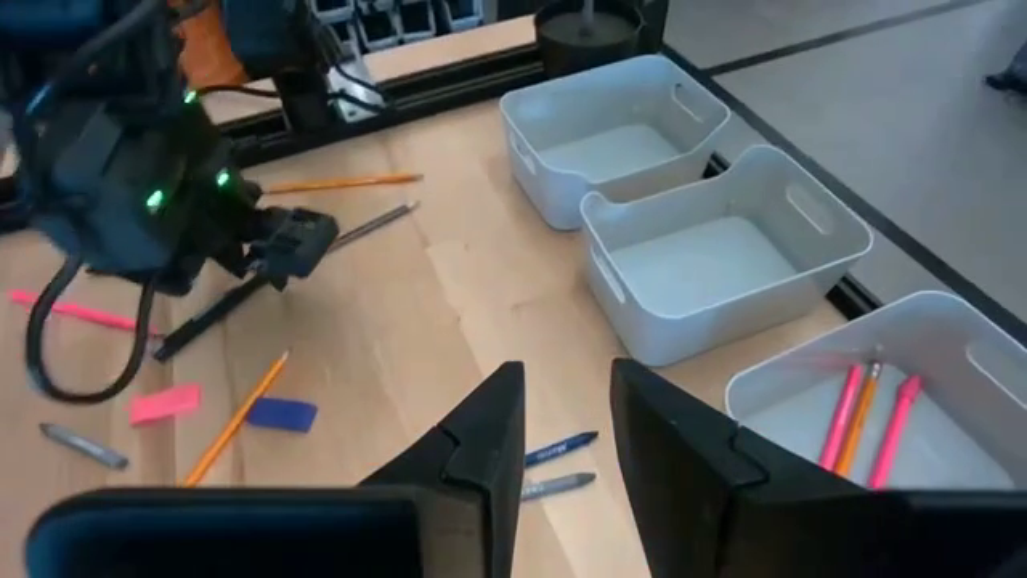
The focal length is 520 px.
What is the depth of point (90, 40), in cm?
26.3
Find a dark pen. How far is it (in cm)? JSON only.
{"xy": [575, 442], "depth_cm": 37.8}
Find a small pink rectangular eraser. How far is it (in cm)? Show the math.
Position in the image: (177, 400)
Edge pixels: (130, 413), (199, 394)
Size in the image = √((199 − 130)² + (413 − 394)²) = 72 px
Actual size ≈ 5.3 cm
Distance = focal length × actual size / size in the image = 520 × 5.3 / 72 = 38.3 cm
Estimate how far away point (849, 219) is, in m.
0.401
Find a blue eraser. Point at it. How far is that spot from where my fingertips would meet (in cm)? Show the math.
Where the fingertips would meet: pixel (565, 380), depth ≈ 10.9 cm
Blue eraser: pixel (283, 415), depth ≈ 39.9 cm
Ahead = object depth − fingertip depth = 39.9 − 10.9 = 29.0 cm
Right of the fingertips ≈ -19.0 cm
Down from the fingertips ≈ 7.7 cm
Distance = √(ahead² + right² + down²) = √(29.0² + (-19.0)² + 7.7²) = 35.5 cm
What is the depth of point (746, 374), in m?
0.321
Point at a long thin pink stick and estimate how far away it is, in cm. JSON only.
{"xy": [846, 400], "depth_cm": 38.1}
